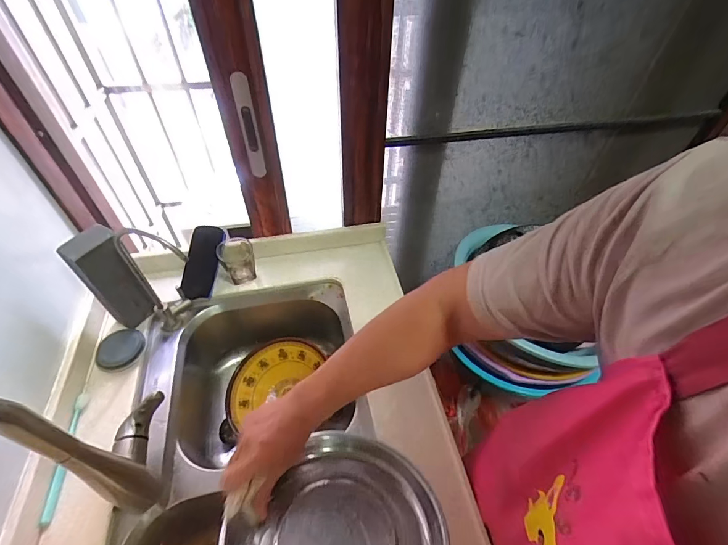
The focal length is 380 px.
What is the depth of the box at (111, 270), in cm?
66.6
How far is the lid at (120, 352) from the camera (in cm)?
69.9
